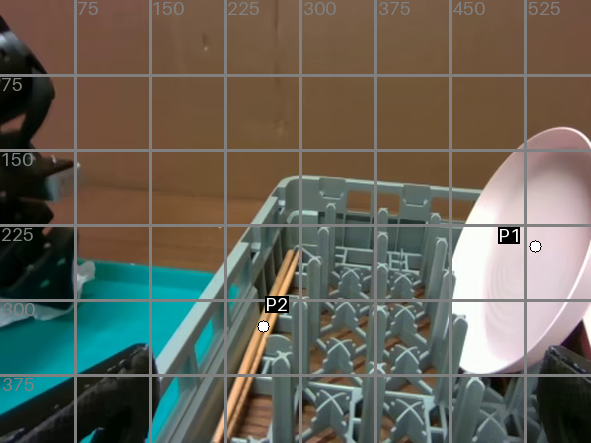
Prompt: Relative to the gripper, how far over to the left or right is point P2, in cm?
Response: 7.0 centimeters left

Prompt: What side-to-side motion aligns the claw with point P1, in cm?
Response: 13.5 centimeters right

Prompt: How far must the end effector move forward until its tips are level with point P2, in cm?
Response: 19.5 centimeters

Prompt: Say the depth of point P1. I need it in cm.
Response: 28.6 centimeters

